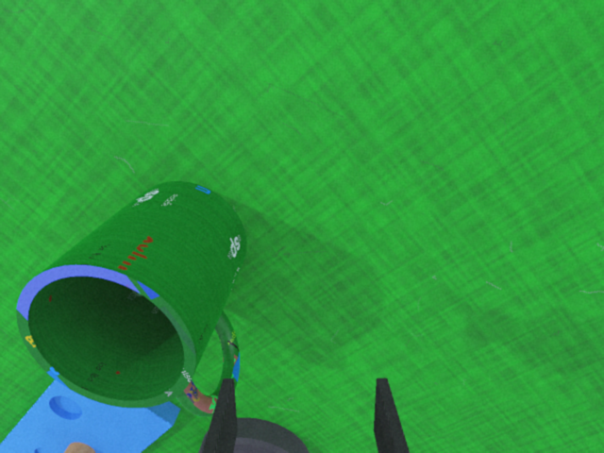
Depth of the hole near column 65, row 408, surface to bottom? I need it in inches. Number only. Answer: 0.2
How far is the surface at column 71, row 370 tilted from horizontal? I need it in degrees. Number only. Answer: 90
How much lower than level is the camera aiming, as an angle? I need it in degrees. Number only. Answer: 63
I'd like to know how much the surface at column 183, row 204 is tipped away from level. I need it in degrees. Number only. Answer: 89
